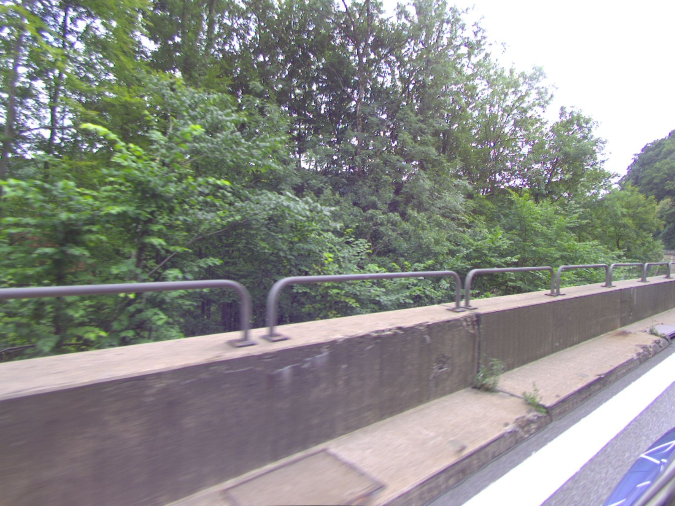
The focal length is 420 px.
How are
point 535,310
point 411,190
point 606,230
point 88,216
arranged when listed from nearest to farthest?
point 535,310
point 88,216
point 411,190
point 606,230

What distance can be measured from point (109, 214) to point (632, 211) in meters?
40.5

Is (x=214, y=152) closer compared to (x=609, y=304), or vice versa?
(x=609, y=304)

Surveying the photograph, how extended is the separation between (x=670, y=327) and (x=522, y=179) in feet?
87.5

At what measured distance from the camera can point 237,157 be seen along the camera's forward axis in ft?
33.3

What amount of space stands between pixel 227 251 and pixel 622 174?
3077 centimetres

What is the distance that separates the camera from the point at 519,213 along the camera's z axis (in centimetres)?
2168

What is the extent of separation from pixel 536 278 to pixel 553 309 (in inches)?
812

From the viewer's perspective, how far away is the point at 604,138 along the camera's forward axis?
28376 millimetres

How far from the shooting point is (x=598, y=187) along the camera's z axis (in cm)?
3648

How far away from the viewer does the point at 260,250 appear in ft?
36.7

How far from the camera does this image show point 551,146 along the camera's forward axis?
30982mm

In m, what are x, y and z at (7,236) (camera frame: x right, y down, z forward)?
(-5.36, -0.26, 6.53)

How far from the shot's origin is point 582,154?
91.3 feet

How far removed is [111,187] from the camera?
7544 millimetres

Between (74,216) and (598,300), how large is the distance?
26.5 ft

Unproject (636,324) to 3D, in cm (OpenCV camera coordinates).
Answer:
(552, 126, 805)

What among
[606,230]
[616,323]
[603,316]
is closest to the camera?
[603,316]

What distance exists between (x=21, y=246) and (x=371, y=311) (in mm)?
8579

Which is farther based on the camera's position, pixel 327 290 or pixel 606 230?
pixel 606 230

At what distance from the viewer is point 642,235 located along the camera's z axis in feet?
122

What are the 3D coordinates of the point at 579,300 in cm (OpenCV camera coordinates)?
(346, 66, 619)
